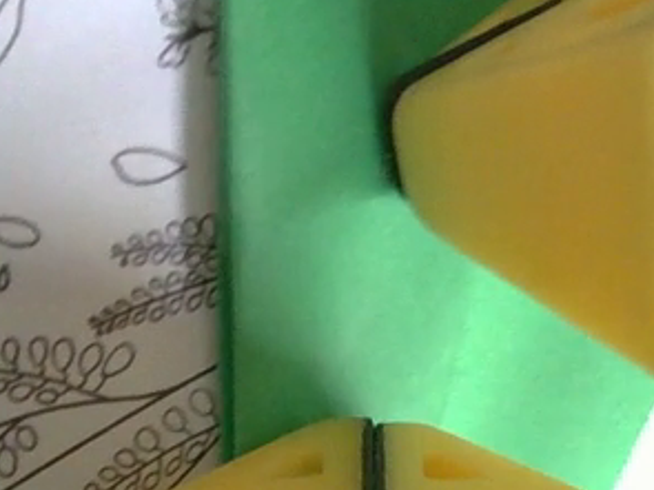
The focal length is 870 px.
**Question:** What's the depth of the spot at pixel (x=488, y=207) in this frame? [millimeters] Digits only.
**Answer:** 83

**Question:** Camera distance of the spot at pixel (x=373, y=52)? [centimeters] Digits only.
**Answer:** 9.1

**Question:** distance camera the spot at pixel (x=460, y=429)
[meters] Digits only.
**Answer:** 0.111

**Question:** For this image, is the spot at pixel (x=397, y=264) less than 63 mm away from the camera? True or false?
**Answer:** False.

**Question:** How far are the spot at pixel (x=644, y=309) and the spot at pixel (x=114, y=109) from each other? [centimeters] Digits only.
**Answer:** 4.9

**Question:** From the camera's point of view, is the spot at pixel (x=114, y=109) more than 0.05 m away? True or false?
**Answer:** True.

